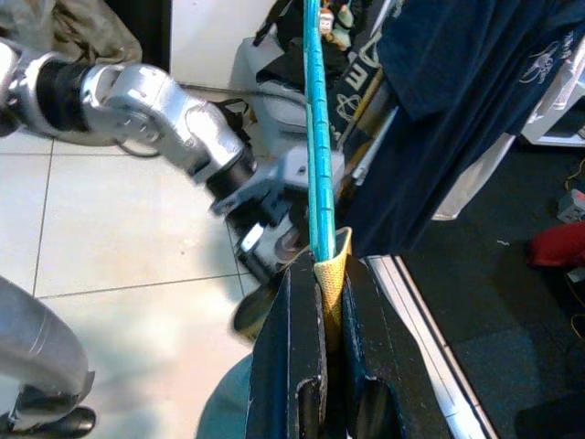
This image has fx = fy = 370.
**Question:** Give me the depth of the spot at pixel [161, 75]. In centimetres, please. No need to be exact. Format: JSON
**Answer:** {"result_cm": 32}

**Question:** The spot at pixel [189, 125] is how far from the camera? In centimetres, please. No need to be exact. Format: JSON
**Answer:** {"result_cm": 32}

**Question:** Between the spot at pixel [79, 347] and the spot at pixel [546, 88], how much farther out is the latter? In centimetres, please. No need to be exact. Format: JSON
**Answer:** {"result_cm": 15}

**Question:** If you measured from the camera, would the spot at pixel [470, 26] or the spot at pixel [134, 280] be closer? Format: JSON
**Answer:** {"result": "spot at pixel [470, 26]"}

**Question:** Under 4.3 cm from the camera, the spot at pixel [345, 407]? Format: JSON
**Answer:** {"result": false}

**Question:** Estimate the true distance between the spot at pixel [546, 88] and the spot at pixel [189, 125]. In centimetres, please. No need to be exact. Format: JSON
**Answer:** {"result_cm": 70}

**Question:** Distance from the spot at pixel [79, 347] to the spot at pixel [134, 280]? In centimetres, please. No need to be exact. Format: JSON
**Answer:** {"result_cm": 52}

